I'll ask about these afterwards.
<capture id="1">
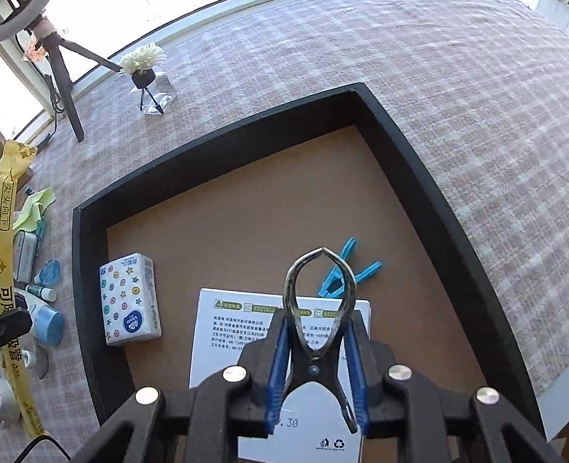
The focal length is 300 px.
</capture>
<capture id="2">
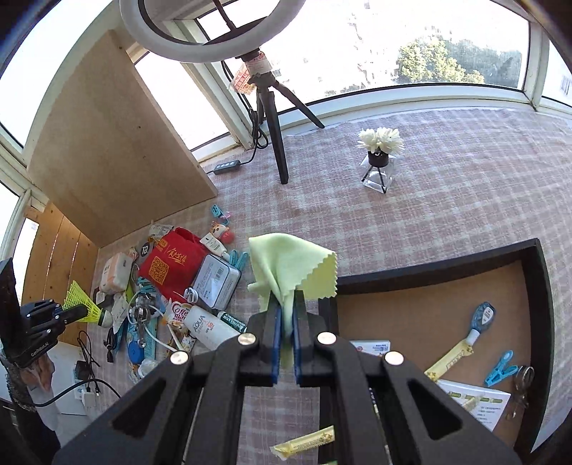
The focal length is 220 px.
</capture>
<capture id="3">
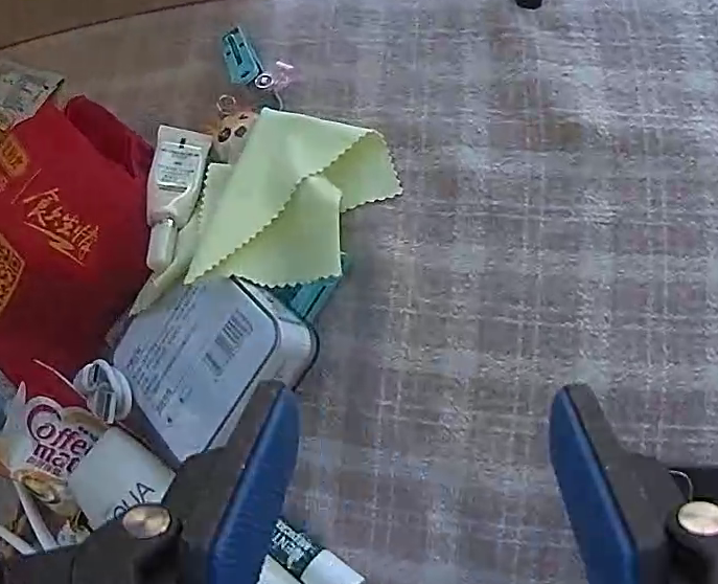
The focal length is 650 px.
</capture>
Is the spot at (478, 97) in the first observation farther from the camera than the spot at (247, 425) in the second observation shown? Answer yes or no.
yes
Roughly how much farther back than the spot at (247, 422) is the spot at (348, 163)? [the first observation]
20.6 centimeters
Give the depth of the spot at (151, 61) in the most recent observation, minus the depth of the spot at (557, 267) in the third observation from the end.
12.4 centimeters
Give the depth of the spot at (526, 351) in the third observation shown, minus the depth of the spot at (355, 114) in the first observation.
-4.2 centimeters
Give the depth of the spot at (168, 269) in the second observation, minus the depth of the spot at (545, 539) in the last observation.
11.1 centimeters
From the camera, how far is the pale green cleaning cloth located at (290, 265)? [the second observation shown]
11.9 centimeters
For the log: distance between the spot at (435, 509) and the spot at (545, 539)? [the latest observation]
4.1 centimeters
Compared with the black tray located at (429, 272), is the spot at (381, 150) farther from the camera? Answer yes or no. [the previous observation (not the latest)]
yes
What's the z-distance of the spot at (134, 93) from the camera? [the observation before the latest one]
23.5 centimeters
